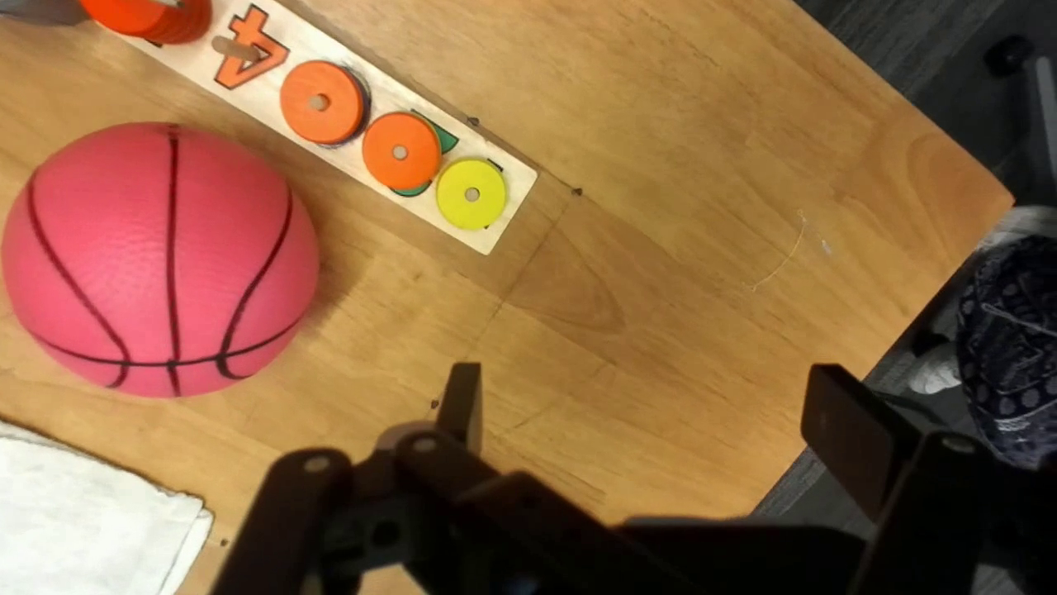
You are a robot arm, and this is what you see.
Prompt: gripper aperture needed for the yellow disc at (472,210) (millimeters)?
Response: 37 millimetres

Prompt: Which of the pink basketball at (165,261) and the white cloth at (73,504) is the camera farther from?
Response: The white cloth

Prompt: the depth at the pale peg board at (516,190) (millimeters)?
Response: 323 millimetres

